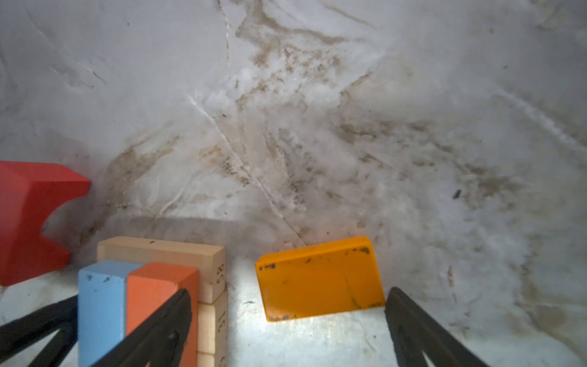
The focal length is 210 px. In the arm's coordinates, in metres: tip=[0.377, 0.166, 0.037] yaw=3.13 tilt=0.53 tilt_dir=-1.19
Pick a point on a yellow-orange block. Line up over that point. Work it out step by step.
Yellow-orange block: at (320, 279)
Where the gripper would land: (289, 292)
Offset right in the picture: about 0.015 m
Offset up in the picture: about 0.007 m
Picture right, in the arm's axes = (cos(yaw), sin(yaw)) = (cos(3.13), sin(3.13)) = (-1.000, 0.012)
Picture up, in the arm's axes = (-sin(yaw), cos(yaw)) = (-0.012, -1.000)
Move = offset right * picture right + offset up * picture up = 0.015 * (-1.000, 0.012) + 0.007 * (-0.012, -1.000) = (-0.015, -0.007) m
Target = tip + move = (0.377, 0.166) + (-0.015, -0.007) = (0.362, 0.159) m
Length of the move = sqrt((-0.015)^2 + (-0.007)^2) = 0.017 m
Lined up before moving (within 0.02 m)? 0.017 < 0.02, so yes
